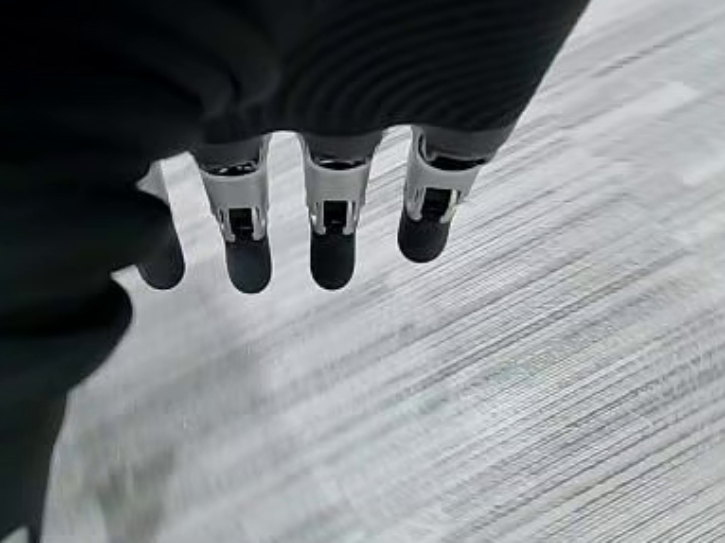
Q1. What's the depth to point (426, 40)? Tell me briefly.
A1. Point (426, 40) is at a depth of 8.3 cm.

Q2. Out of point (231, 25) and point (373, 63), which one is the farther away? Tell me briefly.
A2. Out of point (231, 25) and point (373, 63), the one further from the camera is point (373, 63).

Q3. Does point (493, 432) lie beyond 30 cm of the camera? Reply YES or NO.
A3. YES

Q4. Report the depth value at point (689, 89). Tell me briefly.
A4. Looking through the camera, point (689, 89) is about 71.3 cm away.

